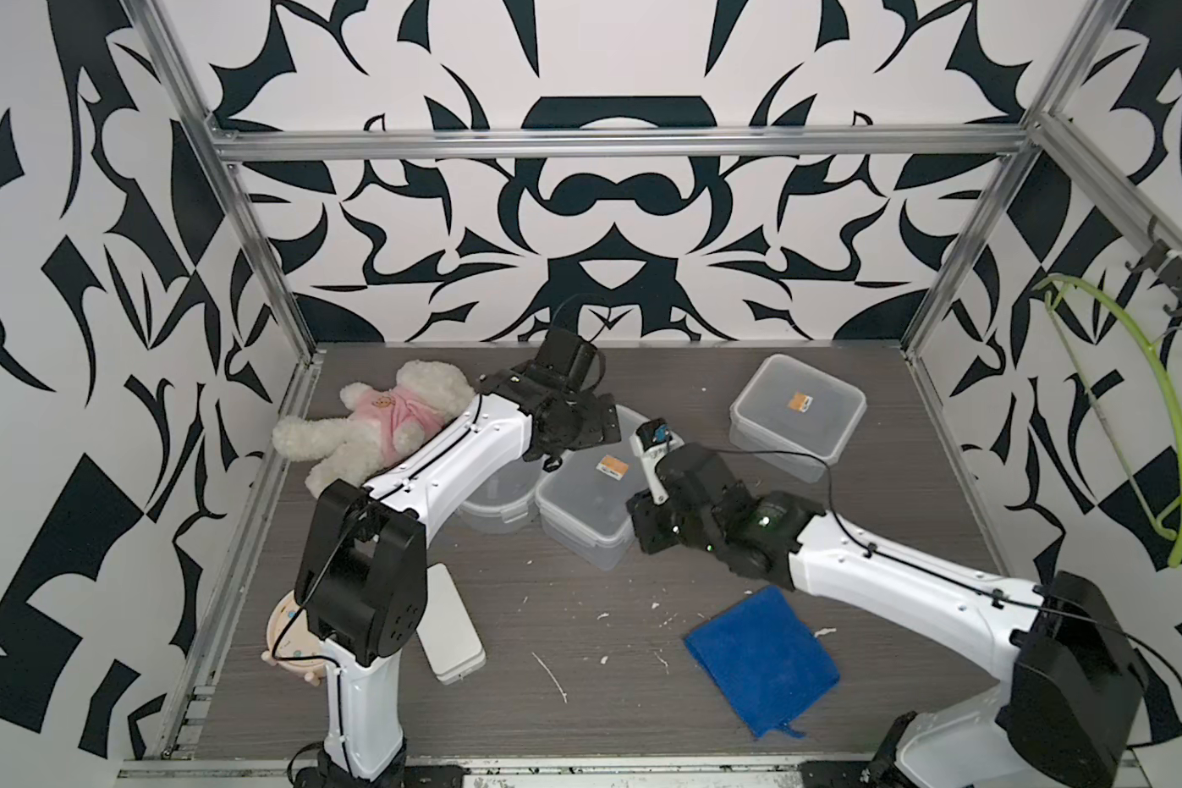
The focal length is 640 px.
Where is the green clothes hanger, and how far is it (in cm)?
(1163, 529), 70.9 cm
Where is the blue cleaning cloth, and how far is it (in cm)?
(766, 659), 85.1 cm
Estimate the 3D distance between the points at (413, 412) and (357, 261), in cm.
31.1
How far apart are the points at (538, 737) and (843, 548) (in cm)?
48.3
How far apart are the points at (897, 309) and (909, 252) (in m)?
0.124
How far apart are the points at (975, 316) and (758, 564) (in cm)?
78.6
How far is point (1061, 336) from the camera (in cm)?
87.2
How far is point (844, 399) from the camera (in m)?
1.060
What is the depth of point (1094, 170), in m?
0.810
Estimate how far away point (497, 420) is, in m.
0.617
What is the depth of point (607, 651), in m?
0.867
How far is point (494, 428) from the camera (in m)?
0.608
